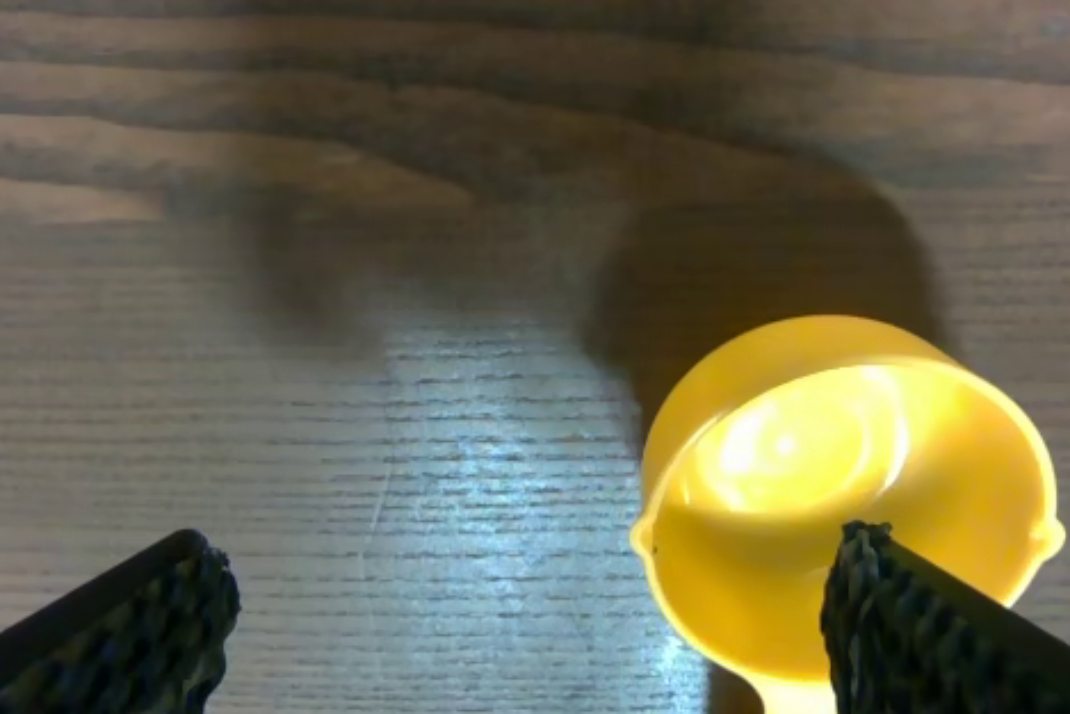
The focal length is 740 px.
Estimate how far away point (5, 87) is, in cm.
13.6
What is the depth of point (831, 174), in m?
0.136
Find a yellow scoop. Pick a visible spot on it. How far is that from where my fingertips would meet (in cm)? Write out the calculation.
Where the fingertips would meet: at (528, 580), depth ≈ 9.5 cm
Yellow scoop: at (827, 427), depth ≈ 14.1 cm
Ahead = object depth - fingertip depth = 14.1 - 9.5 = 4.6 cm
Right of the fingertips ≈ 5.6 cm
Down from the fingertips ≈ -1.3 cm
Total distance = √(ahead² + right² + down²) = √(4.6² + 5.6² + (-1.3)²) = 7.4 cm
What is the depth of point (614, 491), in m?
0.150
